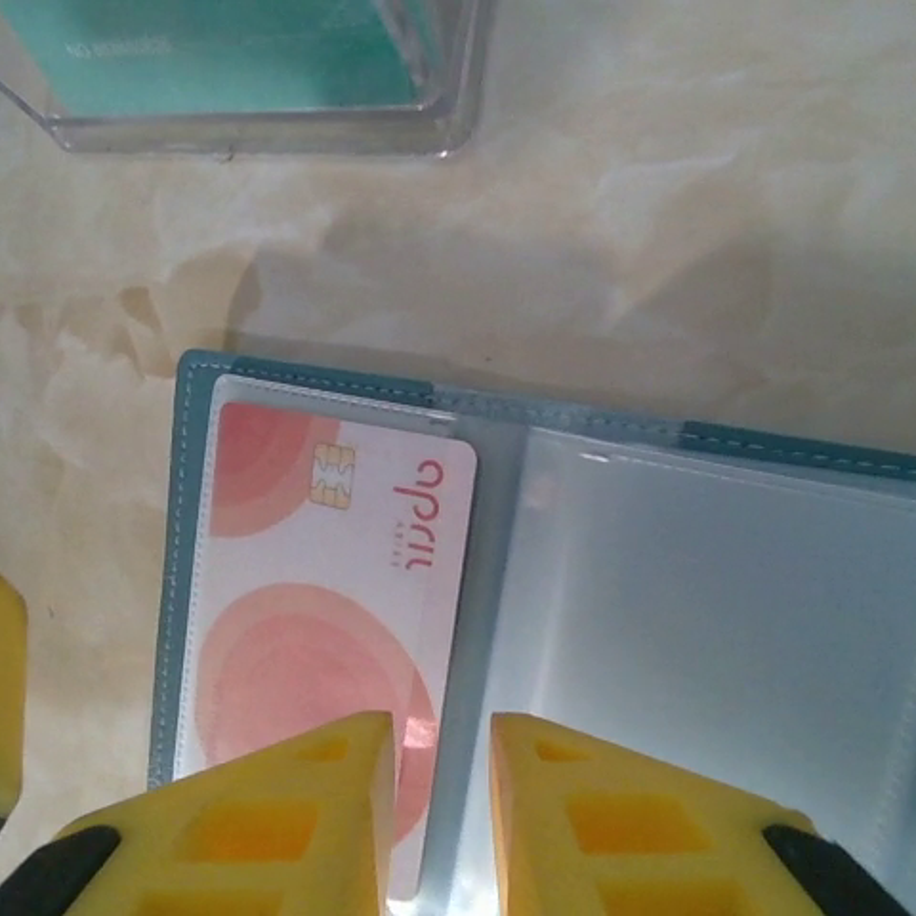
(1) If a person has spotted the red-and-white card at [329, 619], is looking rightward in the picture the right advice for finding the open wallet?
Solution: Yes
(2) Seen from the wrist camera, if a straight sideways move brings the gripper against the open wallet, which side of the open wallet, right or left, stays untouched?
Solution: Right
